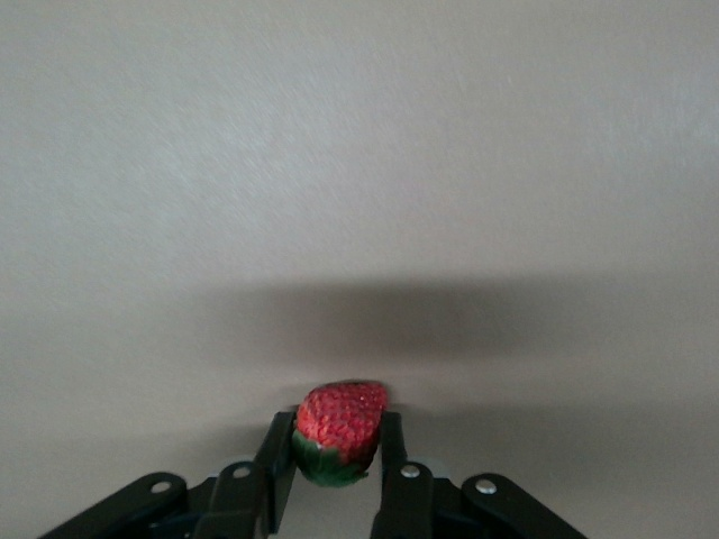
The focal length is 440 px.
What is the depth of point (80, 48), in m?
0.153
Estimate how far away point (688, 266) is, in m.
0.165
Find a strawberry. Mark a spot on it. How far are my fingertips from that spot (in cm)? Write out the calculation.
Where the fingertips would meet: pixel (335, 438), depth ≈ 16.4 cm
Strawberry: pixel (335, 437), depth ≈ 13.8 cm
Forward = object depth − fingertip depth = 13.8 − 16.4 = -2.6 cm
Right of the fingertips ≈ 0.2 cm
Down from the fingertips ≈ -1.0 cm
Distance = √(forward² + right² + down²) = √((-2.6)² + 0.2² + (-1.0)²) = 2.8 cm
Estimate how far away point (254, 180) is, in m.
0.158
